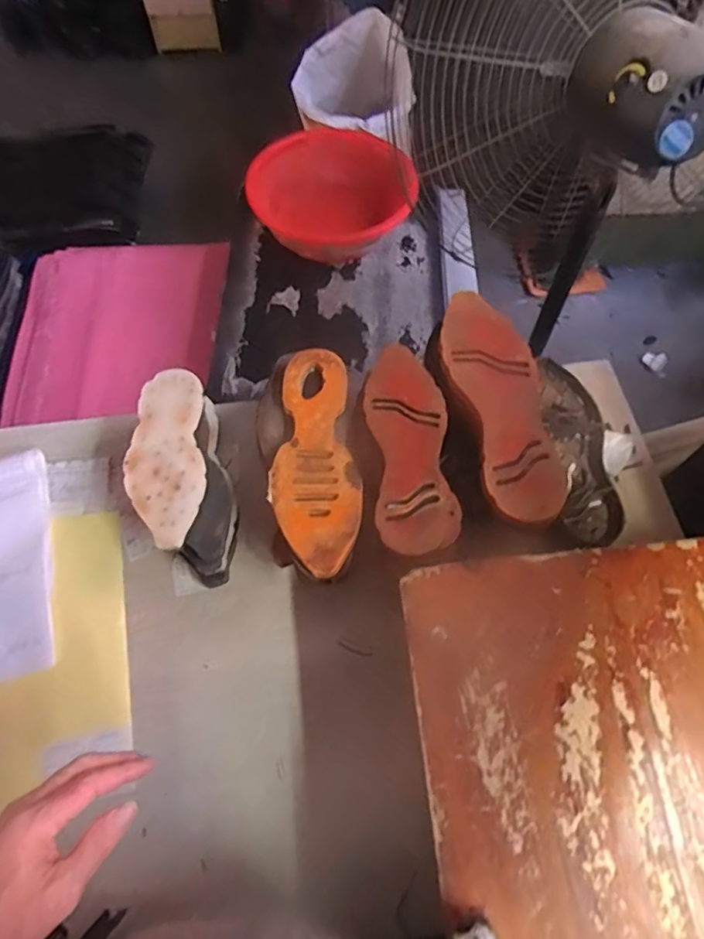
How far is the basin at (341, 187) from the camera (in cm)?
139.8
